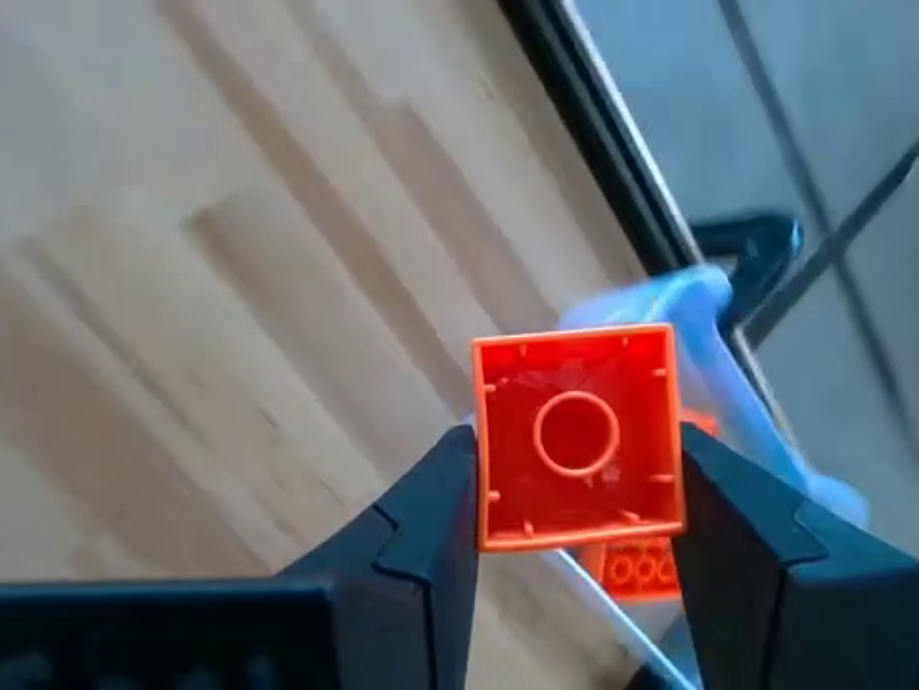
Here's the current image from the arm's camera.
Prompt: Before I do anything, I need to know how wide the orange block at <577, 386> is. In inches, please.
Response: 1.2

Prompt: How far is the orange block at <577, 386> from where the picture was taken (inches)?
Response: 3.8

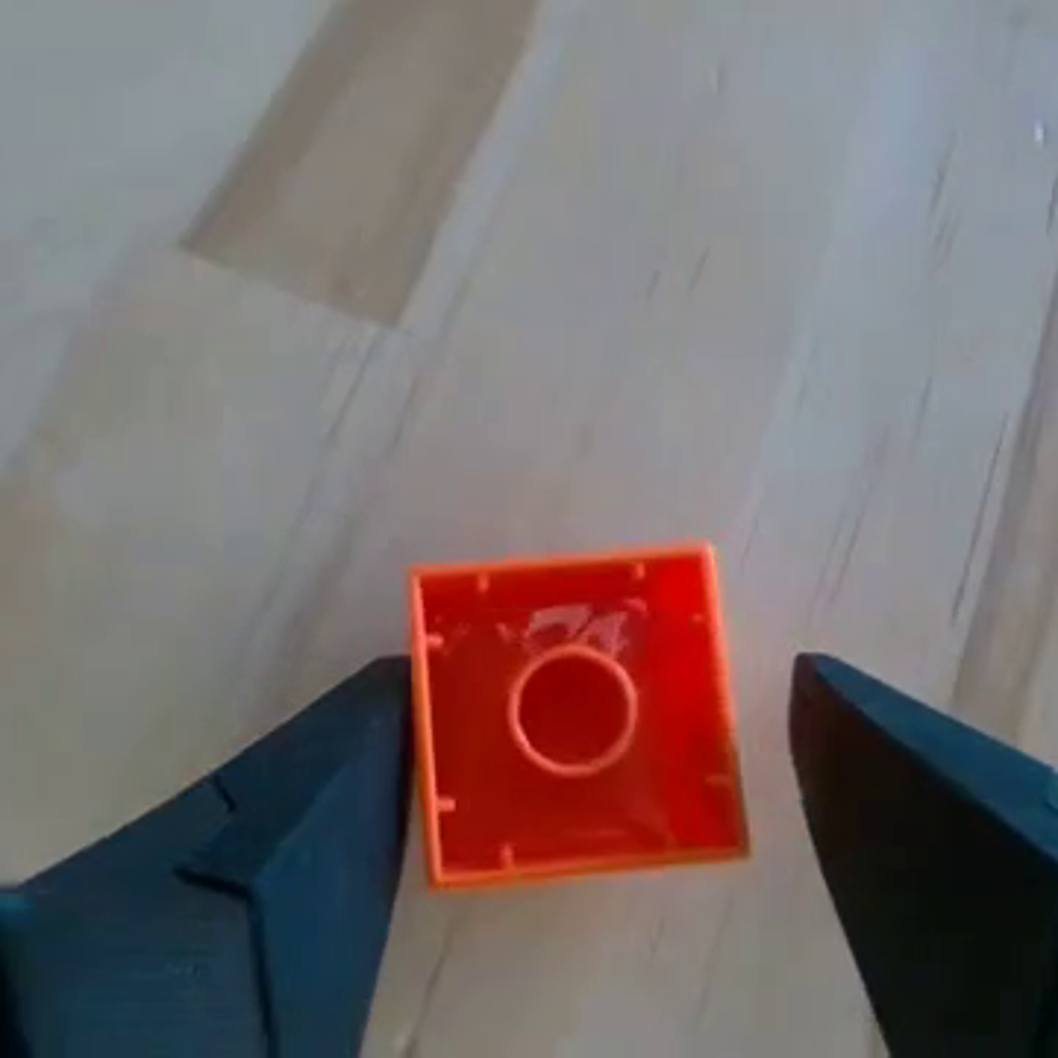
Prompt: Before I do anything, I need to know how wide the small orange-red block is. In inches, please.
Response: 1.2

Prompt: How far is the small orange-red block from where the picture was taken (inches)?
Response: 3.8

